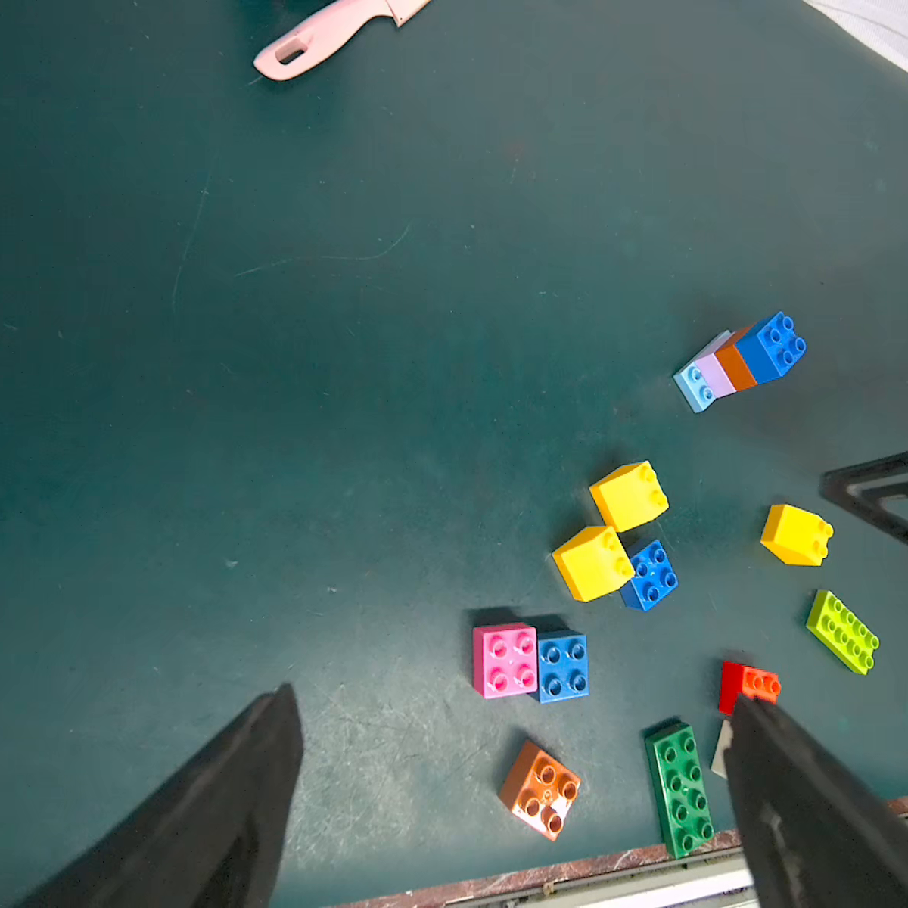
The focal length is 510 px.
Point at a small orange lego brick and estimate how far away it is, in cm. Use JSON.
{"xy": [541, 786], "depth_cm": 27.4}
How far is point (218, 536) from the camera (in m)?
0.245
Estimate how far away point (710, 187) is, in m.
0.410
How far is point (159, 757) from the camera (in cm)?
22.4
